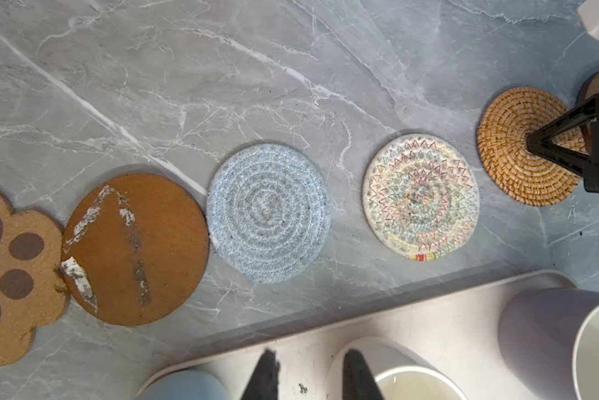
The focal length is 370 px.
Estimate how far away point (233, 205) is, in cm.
30.6
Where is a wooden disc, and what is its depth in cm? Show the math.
Location: (137, 231)
Edges: (63, 242), (207, 257)
Apparent size = sqrt((207 - 63)^2 + (257 - 242)^2) = 145 px
Actual size: about 10.9 cm
Distance = focal length * actual size / apparent size = 370 * 10.9 / 145 = 27.8 cm
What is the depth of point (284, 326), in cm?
30.1
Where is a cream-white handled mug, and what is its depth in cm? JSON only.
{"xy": [593, 350], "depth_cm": 30.6}
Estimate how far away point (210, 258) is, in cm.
30.3
